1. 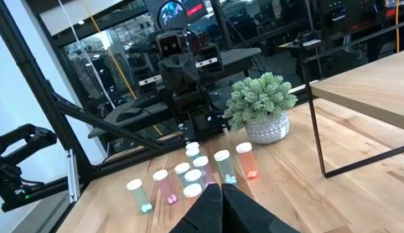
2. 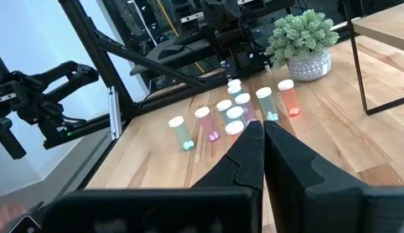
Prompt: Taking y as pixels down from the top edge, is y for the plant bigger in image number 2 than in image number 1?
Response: no

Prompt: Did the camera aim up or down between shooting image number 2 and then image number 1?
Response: up

